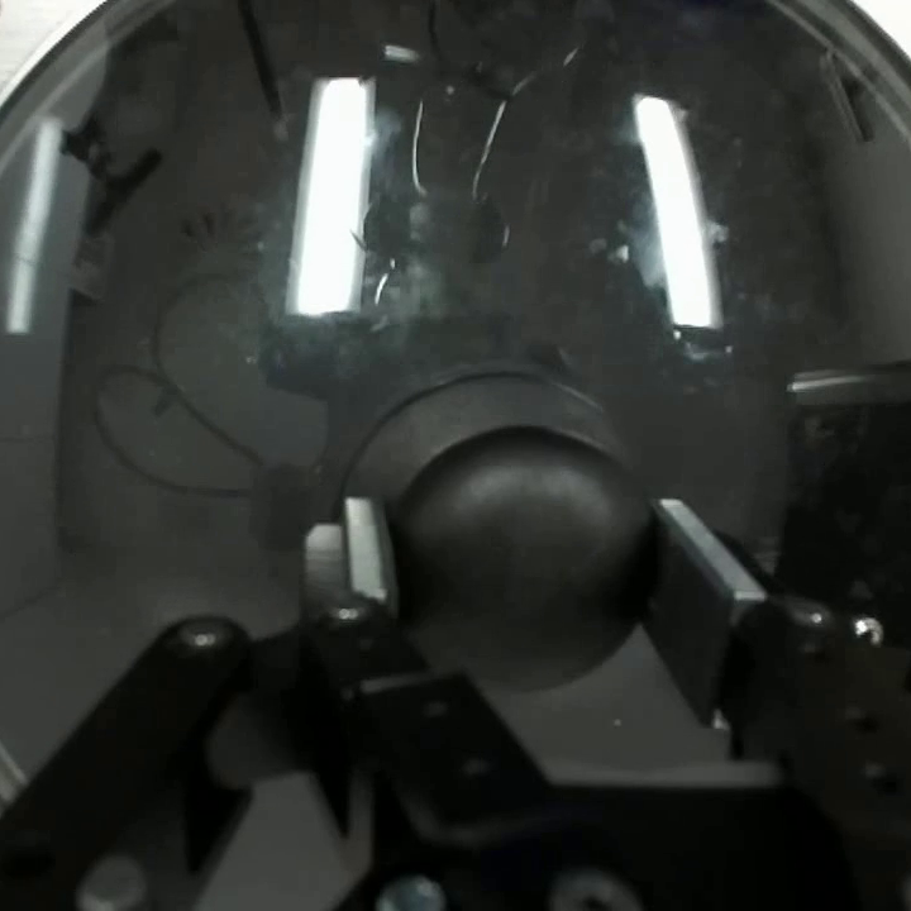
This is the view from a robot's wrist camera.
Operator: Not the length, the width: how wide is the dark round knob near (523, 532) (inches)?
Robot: 1.6 in.
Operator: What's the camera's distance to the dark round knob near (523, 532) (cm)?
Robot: 14.8 cm.
